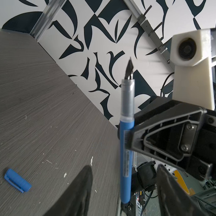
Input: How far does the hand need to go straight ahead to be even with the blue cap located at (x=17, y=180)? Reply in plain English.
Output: Roughly 3.9 in ahead of the tips.
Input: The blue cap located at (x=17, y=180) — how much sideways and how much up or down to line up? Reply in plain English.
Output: 8.5 in to the left and 6.3 in down, then it's aligned.
